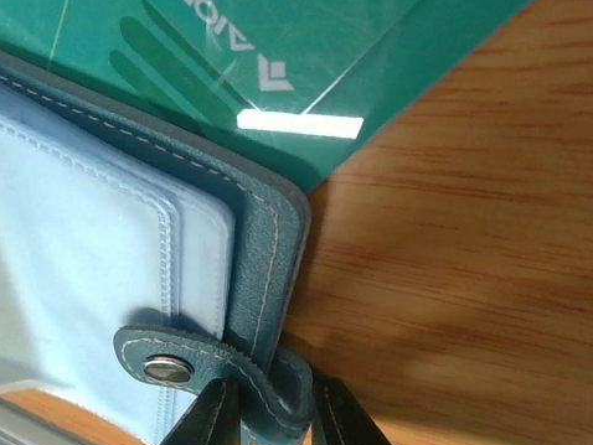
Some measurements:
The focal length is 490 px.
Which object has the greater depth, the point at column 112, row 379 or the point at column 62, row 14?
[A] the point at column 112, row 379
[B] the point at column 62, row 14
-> A
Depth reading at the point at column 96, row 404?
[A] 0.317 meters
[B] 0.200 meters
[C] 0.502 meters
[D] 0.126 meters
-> D
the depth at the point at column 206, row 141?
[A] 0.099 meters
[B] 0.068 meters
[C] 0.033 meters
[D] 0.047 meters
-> B
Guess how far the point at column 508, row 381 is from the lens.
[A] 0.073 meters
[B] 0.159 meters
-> A
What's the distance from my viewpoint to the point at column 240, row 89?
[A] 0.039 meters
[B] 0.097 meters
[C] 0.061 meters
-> C
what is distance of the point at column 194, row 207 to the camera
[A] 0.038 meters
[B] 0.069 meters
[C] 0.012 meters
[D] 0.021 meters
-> B
